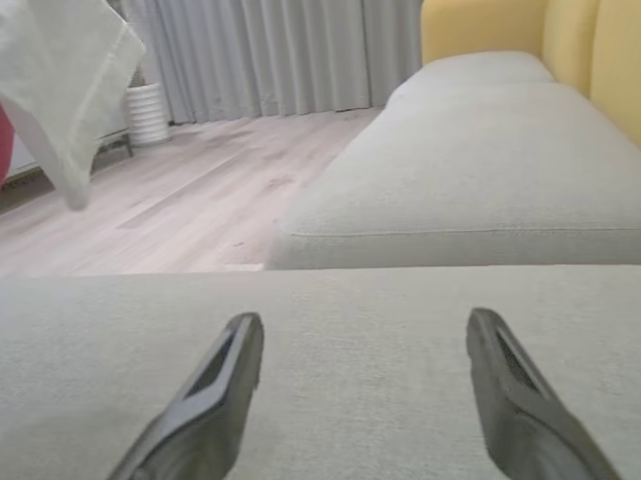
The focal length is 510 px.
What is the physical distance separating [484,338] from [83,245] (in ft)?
6.412

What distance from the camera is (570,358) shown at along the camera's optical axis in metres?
0.282

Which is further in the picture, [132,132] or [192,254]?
[132,132]

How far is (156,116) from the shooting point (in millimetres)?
3597

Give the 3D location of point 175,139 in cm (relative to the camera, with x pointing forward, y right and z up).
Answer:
(368.3, -100.0, 69.1)

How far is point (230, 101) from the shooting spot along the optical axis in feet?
13.573

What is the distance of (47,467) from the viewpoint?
26.7 centimetres

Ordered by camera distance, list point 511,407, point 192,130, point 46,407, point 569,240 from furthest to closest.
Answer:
point 192,130 > point 569,240 > point 46,407 > point 511,407

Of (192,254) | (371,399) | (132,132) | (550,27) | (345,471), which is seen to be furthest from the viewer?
(132,132)

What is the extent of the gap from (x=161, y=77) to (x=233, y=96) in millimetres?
542

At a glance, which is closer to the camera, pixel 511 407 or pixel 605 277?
pixel 511 407

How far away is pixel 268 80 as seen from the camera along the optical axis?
4.007 meters

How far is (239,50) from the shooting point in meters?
3.968

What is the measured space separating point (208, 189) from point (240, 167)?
34.5cm

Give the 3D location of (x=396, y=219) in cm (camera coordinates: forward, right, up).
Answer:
(65.7, 9.9, 2.6)

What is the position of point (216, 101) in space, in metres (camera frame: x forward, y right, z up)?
(4.167, -0.807, 1.080)

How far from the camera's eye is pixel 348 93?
3.886 m

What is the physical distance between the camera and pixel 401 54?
3.690m

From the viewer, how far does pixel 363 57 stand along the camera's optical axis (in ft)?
12.349

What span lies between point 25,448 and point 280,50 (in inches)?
153.88

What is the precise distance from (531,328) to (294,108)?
12.764 feet

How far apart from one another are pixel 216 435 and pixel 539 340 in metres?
0.269
